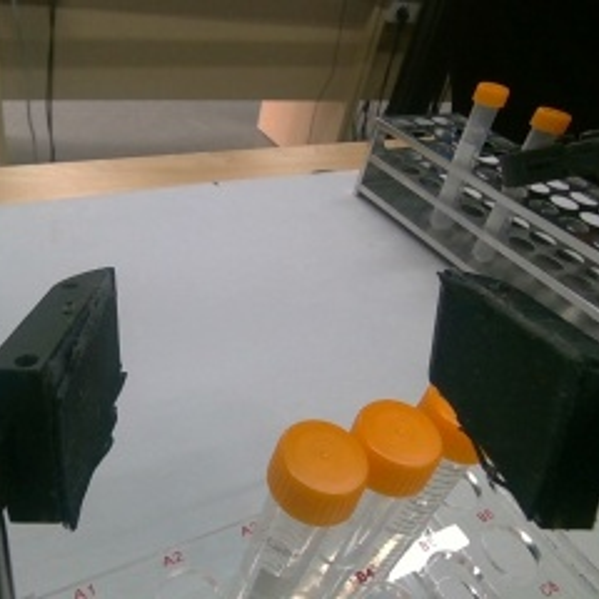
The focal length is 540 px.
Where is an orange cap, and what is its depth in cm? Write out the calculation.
Location: (320, 467)
Edge pixels: (294, 518), (340, 427)
Apparent span = sqrt((340 - 294)**2 + (518 - 427)**2) = 102 px
Actual span ~ 2.2 cm
Distance = focal length * actual span / apparent span = 540 * 2.2 / 102 = 11.6 cm
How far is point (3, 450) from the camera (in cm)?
6.9
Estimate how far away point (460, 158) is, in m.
0.403
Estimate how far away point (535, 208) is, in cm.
36.1
